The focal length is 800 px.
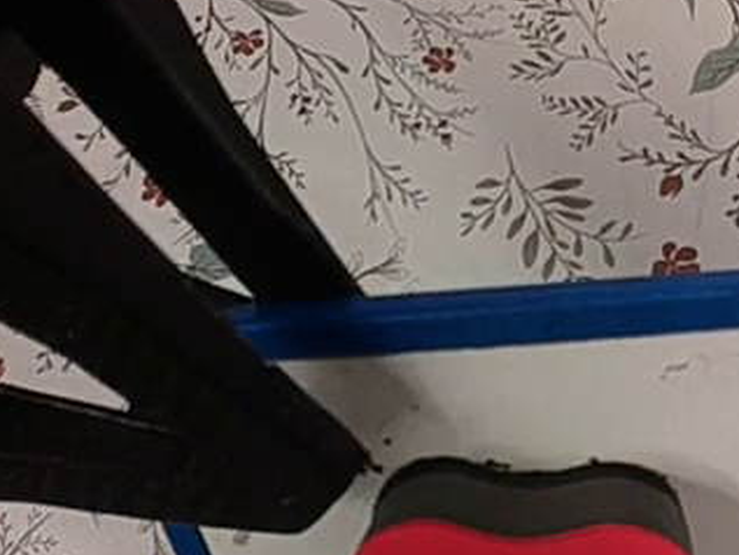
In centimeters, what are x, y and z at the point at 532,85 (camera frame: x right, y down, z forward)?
(6.3, -7.6, 30.1)

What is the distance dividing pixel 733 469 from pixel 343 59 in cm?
27.4

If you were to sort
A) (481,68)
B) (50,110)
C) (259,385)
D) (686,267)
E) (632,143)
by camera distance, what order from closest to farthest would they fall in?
(259,385), (686,267), (632,143), (481,68), (50,110)

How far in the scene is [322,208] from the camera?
30.2 cm

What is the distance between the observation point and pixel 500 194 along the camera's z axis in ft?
0.938

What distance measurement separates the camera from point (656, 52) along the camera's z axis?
0.968 ft

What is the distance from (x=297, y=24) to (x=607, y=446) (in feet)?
0.964

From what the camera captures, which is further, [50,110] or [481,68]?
[50,110]

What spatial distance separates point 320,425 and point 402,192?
221 millimetres

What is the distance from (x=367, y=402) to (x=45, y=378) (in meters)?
0.250

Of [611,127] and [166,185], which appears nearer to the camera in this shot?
[166,185]

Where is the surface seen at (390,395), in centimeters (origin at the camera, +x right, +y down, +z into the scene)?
(0.2, 1.4, 9.1)

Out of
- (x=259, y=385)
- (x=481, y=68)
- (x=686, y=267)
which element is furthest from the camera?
(x=481, y=68)

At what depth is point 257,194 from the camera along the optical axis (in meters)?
0.090

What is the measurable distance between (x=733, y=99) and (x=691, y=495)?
23.6 centimetres

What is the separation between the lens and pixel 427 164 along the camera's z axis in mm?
298

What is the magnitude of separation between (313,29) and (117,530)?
0.722 feet

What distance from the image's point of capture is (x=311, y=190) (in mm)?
306

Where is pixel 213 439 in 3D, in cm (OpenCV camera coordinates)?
(-1.6, 1.6, 7.6)

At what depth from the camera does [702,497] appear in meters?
0.089

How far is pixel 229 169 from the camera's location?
0.089 metres

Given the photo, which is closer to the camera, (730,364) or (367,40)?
(730,364)

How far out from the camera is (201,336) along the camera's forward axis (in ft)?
0.232
